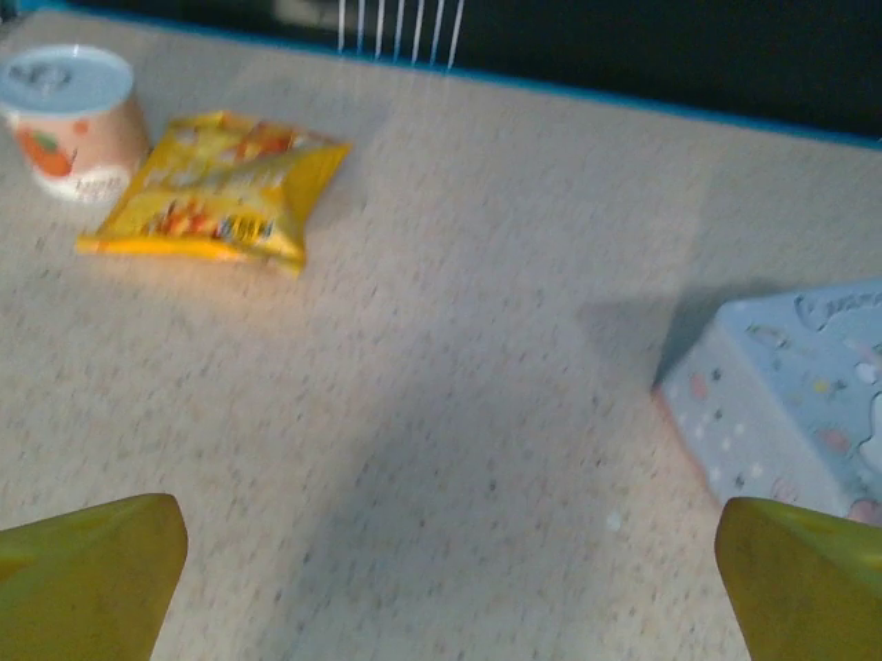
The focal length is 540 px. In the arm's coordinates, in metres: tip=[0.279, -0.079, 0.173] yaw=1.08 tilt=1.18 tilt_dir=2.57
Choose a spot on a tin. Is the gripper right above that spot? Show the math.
Tin: at (77, 127)
Spot straight below the gripper: below the picture
Error right in the picture ≈ -0.199 m
Error up in the picture ≈ 0.247 m
Picture right, in the arm's axes = (cos(yaw), sin(yaw)) = (cos(1.08), sin(1.08)) = (0.471, 0.882)
Picture up, in the arm's axes = (-sin(yaw), cos(yaw)) = (-0.882, 0.471)
Move = error right · picture right + error up · picture up = -0.199 · (0.471, 0.882) + 0.247 · (-0.882, 0.471) = (-0.312, -0.059) m
Goal = tip + move = (0.279, -0.079) + (-0.312, -0.059) = (-0.033, -0.138) m
Length of the move = √((-0.312)² + (-0.059)²) = 0.318 m
Lined up (within 0.02 m)? 0.318 ≥ 0.02, so no
